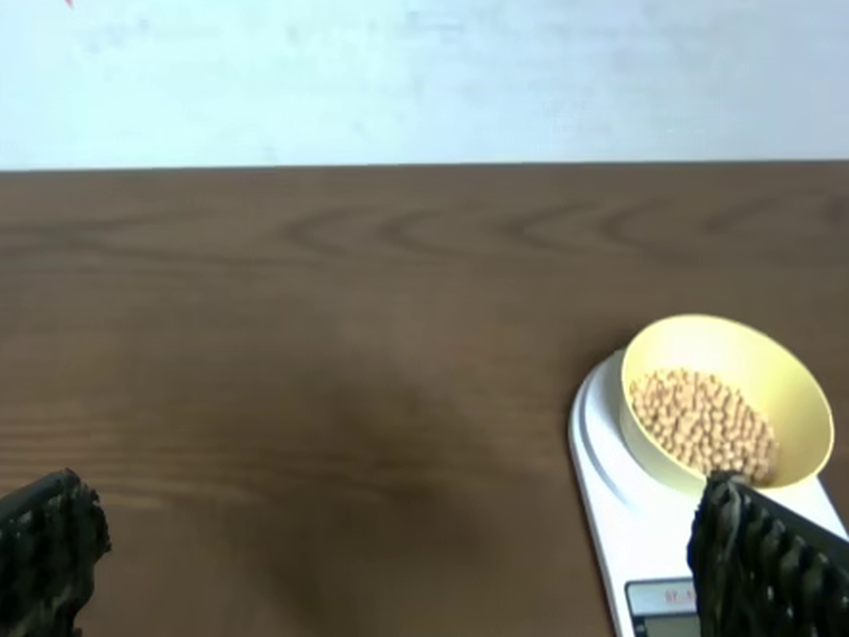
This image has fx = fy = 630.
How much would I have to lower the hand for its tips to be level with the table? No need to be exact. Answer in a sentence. The fingertips are 29 centimetres off the table.
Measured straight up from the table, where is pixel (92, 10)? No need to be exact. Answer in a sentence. Relative to the table, the height of pixel (92, 10) is 15 centimetres.
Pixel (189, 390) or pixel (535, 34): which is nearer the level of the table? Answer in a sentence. Of pixel (189, 390) and pixel (535, 34), pixel (189, 390) is lower.
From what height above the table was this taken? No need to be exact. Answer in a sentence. The camera is 38 centimetres above the table.
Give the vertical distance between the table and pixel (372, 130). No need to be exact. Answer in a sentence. Pixel (372, 130) is 4 centimetres above the table.
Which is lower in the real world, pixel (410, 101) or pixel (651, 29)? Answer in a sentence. The one that's lower is pixel (410, 101).
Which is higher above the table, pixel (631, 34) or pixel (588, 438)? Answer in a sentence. Of pixel (631, 34) and pixel (588, 438), pixel (631, 34) is higher.
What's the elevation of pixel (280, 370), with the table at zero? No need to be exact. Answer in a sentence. Relative to the table, the height of pixel (280, 370) is 0 centimetres.
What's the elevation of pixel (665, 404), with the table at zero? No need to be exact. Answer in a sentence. Pixel (665, 404) is 5 centimetres above the table.
